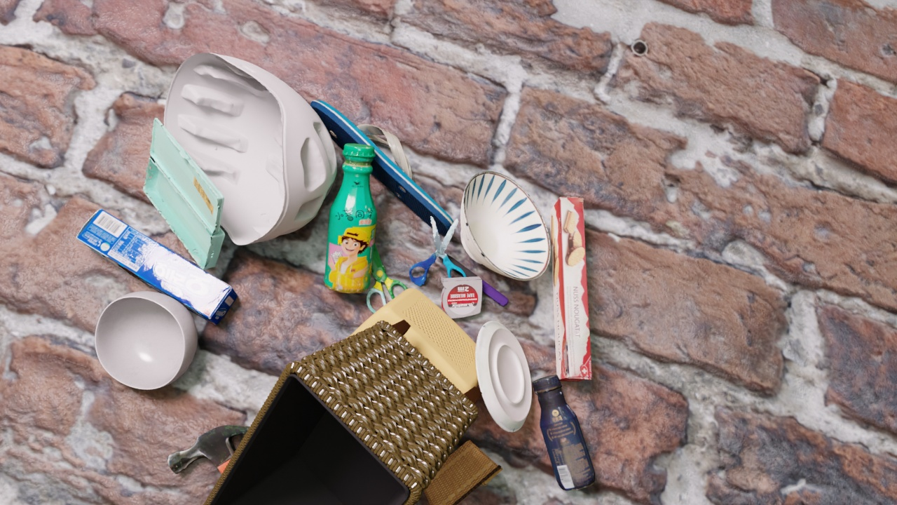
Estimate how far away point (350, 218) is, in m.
0.887
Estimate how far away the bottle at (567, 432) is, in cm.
92.9
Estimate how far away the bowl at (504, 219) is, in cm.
96.8
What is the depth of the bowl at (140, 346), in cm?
89.0
